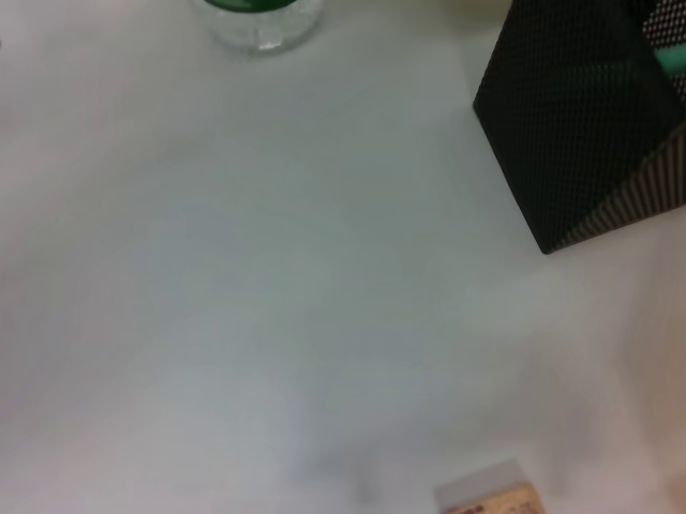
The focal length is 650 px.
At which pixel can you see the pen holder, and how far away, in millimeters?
(578,119), 193 millimeters

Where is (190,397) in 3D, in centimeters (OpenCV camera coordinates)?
(-5.7, 5.0, 23.3)

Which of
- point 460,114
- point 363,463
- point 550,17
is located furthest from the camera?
point 460,114

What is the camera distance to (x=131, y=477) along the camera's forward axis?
22.4cm

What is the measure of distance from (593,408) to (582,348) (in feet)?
0.07

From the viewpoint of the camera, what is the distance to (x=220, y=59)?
27.7 cm

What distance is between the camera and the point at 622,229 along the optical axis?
0.26 meters

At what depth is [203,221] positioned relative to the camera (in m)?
0.25

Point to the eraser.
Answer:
(494, 499)

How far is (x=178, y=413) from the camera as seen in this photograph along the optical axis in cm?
23.1

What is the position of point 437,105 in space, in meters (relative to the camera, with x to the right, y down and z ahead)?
(0.037, -0.064, 0.272)

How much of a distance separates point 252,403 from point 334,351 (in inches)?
1.36

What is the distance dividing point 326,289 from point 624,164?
4.48 inches

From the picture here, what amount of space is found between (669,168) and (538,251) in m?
0.07

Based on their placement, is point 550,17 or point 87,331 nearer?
point 550,17

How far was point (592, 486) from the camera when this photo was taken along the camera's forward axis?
226 millimetres

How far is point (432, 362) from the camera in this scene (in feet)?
0.78

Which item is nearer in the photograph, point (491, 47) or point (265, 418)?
point (265, 418)

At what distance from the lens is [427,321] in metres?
0.24
